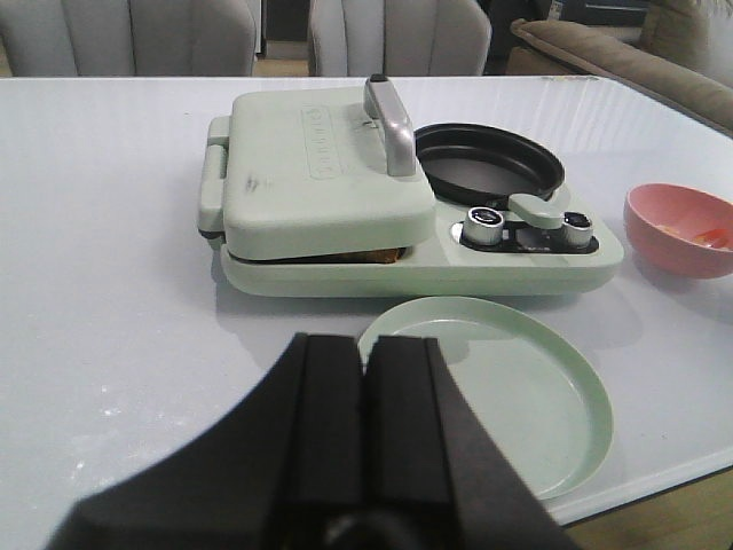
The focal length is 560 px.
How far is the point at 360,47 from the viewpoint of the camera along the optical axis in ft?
4.483

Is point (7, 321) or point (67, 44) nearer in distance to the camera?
point (7, 321)

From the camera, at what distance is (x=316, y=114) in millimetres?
539

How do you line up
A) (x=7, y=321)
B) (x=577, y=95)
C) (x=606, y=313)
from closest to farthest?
(x=7, y=321), (x=606, y=313), (x=577, y=95)

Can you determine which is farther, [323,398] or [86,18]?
[86,18]

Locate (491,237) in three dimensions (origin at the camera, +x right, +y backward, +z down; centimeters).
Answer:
(10.3, -46.4, -1.0)

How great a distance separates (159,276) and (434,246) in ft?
0.775

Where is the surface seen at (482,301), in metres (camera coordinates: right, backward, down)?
(0.095, -0.464, 0.043)

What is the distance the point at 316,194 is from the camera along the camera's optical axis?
425 millimetres

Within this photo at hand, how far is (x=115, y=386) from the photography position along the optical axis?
0.385m

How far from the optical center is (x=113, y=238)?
0.522m

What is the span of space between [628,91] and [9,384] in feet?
3.659

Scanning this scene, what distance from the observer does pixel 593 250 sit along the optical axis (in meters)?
0.486

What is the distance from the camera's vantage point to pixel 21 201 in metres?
0.554

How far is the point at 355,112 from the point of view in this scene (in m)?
0.540

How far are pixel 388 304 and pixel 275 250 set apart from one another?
120mm

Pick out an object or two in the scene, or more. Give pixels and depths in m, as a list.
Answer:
- green plate [517, 389]: 0.417 m

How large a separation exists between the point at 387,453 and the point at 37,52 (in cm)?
125.2
